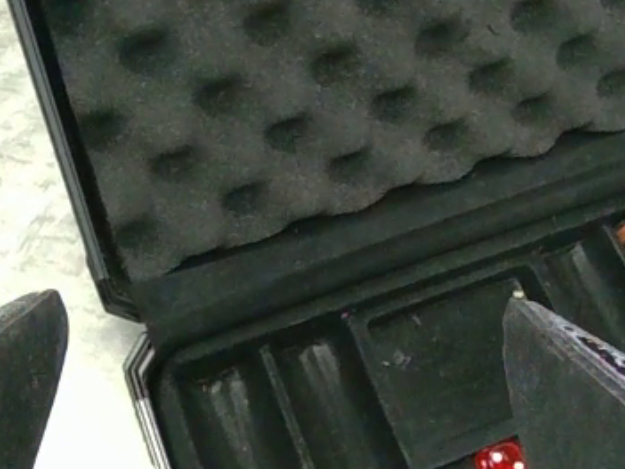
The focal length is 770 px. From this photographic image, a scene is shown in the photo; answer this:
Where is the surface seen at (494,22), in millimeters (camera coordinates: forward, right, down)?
(346, 82, -96)

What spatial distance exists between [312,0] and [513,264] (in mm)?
171

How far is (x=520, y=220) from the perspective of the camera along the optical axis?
1.234ft

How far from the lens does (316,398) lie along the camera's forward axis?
0.367 m

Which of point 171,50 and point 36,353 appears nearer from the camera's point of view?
point 36,353

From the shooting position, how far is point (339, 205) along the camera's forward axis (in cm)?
35.5

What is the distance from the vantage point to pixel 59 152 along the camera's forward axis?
0.281m

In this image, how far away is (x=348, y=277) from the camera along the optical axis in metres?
0.350

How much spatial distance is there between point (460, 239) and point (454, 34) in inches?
3.74

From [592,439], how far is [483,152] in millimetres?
282

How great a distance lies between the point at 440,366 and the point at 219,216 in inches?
5.38

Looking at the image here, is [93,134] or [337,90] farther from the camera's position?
[337,90]

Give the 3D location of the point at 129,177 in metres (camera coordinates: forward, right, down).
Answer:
(0.311, -0.074, -0.023)

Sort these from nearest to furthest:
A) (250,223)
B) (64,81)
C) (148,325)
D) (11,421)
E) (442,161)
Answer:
(11,421), (64,81), (148,325), (250,223), (442,161)

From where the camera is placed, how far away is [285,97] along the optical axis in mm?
325

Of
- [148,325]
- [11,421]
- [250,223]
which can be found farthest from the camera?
[250,223]

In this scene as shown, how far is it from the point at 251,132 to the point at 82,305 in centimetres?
12.8

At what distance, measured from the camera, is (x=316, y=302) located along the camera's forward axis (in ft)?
1.162

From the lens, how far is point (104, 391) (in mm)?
364

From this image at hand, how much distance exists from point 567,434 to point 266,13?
233mm

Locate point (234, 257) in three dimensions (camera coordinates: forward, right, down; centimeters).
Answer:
(33.7, -3.4, 1.0)

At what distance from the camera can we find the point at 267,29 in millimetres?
310

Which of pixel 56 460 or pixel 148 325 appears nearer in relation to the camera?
pixel 148 325
